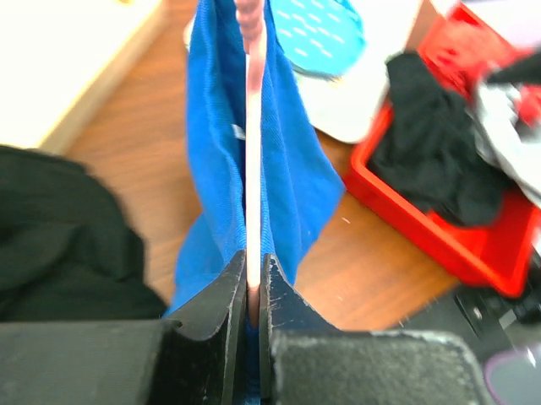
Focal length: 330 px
Compute the depth of the surface at (520, 121) in camera coordinates. Reply in plain English. -> The camera is 532 mm from the surface at (520, 121).
Find the real distance, not the image one, between the surface at (359, 272) and the surface at (25, 312). Reply in plain English. -> Just about 390 mm.
If I'm looking through this camera, how far away is the surface at (98, 18)? Reply in plain English. -> About 456 mm from the camera.
